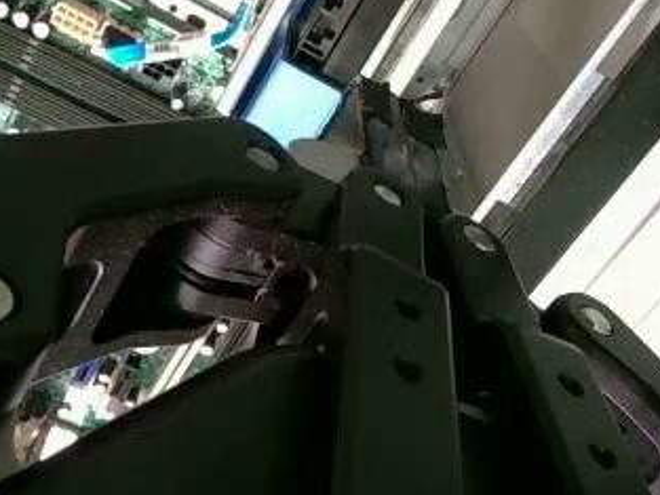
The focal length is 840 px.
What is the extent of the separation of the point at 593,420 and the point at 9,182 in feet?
0.22

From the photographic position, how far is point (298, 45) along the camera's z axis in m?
0.23

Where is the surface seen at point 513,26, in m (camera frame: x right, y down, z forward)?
(0.078, -0.094, 0.349)

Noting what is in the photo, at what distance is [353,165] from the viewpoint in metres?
0.14

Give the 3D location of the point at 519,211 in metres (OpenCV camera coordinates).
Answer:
(0.053, -0.010, 0.232)

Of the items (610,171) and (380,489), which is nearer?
(380,489)

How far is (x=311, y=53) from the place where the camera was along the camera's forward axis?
22.8 centimetres

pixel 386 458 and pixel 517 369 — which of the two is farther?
pixel 517 369

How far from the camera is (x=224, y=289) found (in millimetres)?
111

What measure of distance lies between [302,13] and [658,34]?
9.3 centimetres

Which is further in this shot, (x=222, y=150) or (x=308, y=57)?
(x=308, y=57)

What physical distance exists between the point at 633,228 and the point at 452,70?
13.5 centimetres

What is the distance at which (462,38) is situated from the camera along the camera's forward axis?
380mm

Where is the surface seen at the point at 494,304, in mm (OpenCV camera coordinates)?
(23, 8, 116)

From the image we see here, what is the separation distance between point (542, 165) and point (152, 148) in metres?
0.15

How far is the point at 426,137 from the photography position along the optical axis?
15.0 centimetres

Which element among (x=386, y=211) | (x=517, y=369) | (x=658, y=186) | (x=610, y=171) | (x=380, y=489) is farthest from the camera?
(x=658, y=186)

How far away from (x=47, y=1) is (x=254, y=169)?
0.28m

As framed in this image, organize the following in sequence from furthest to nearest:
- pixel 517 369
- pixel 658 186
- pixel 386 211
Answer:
1. pixel 658 186
2. pixel 386 211
3. pixel 517 369

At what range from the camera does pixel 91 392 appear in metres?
0.47

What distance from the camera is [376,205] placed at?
0.12 meters

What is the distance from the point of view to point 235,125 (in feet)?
0.38

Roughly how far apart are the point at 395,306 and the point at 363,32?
0.480 feet
